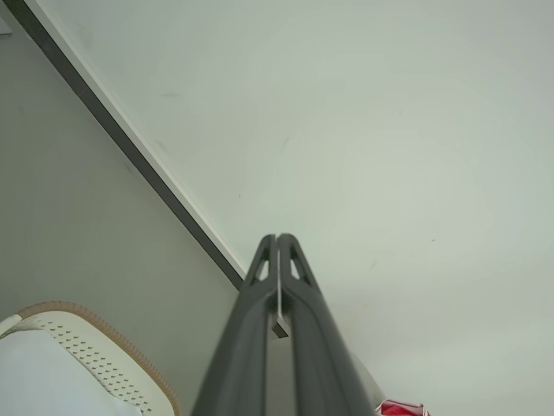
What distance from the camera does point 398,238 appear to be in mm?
743

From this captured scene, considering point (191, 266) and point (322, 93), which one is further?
point (191, 266)

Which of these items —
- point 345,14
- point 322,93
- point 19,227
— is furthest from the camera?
point 322,93

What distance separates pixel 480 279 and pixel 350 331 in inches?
17.17

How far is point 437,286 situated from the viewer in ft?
2.67

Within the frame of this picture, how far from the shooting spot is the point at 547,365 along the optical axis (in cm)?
93.5

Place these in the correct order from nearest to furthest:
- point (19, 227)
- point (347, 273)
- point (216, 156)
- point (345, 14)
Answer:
1. point (19, 227)
2. point (345, 14)
3. point (216, 156)
4. point (347, 273)

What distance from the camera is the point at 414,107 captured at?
574 mm

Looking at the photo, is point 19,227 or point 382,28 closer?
point 19,227

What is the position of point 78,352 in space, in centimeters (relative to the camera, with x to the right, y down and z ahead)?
(-28.1, 20.4, 37.3)

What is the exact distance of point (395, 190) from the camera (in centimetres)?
67.4

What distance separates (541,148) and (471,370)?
2.818 feet

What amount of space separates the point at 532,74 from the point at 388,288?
23.90 inches

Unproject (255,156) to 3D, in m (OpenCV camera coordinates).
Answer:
(-0.050, -0.120, 0.667)

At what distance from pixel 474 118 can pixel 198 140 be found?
591 millimetres

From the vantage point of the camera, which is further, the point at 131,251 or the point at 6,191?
the point at 131,251

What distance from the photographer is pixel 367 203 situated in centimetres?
69.9

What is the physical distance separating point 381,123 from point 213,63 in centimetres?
36.6

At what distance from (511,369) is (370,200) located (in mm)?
916

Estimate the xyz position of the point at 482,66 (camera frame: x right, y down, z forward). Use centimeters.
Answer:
(38.3, -26.4, 52.2)

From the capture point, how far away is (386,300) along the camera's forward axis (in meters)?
0.87

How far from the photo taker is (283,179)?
0.69m

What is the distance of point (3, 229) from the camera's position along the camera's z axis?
1.358 ft
